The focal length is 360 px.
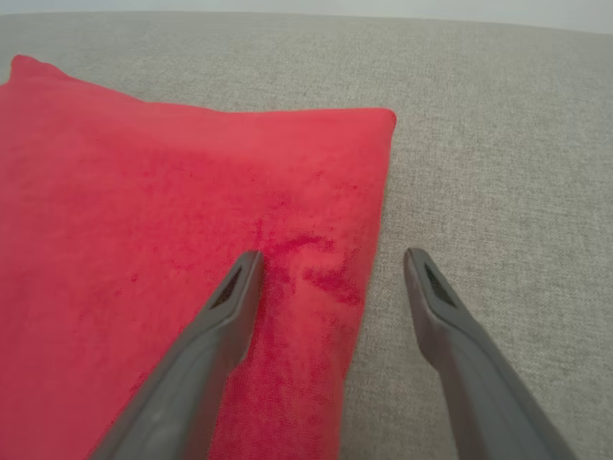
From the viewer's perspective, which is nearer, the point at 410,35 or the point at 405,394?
the point at 405,394

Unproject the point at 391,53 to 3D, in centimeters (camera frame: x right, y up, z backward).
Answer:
(5.9, 12.2, -24.6)

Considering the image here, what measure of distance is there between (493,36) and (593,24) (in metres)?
0.274

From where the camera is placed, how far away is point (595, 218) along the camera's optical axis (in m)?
0.133

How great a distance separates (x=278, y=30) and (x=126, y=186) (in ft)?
0.709

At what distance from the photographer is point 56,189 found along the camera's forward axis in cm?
13.9

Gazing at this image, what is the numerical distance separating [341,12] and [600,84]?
0.386 metres

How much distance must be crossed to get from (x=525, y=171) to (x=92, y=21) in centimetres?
39.5

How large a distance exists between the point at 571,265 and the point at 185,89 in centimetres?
22.6

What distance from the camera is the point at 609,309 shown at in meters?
0.109

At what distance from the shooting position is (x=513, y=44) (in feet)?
0.815

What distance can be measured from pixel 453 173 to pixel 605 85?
0.454ft

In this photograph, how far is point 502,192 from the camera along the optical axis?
0.480 ft

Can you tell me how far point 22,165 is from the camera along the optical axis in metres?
0.147

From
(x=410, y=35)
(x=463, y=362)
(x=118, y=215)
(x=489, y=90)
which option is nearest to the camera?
(x=463, y=362)

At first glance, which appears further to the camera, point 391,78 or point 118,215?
point 391,78

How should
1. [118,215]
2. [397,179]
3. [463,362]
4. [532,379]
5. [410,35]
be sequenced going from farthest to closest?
[410,35]
[397,179]
[118,215]
[532,379]
[463,362]

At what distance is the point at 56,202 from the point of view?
5.37 inches

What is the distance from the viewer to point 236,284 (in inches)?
3.78

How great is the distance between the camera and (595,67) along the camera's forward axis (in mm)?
217

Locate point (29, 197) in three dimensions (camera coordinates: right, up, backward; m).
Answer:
(-0.100, 0.012, -0.138)

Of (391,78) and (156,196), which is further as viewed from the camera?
(391,78)

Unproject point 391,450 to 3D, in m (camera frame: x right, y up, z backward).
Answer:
(0.024, -0.063, -0.095)
